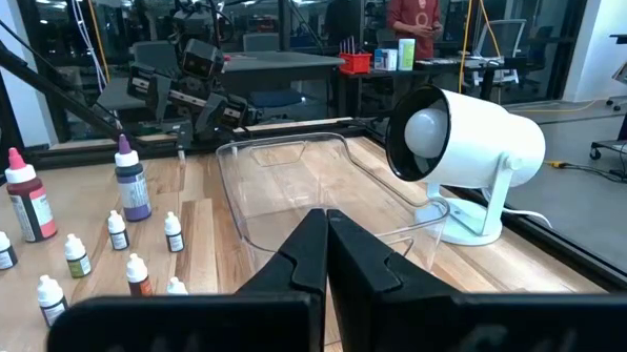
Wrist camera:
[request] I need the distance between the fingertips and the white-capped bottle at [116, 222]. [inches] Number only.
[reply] 14.5
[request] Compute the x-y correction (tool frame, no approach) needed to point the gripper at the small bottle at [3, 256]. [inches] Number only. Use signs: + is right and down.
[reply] (-13.2, 6.8)
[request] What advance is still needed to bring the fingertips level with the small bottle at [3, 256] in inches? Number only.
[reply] 8.6
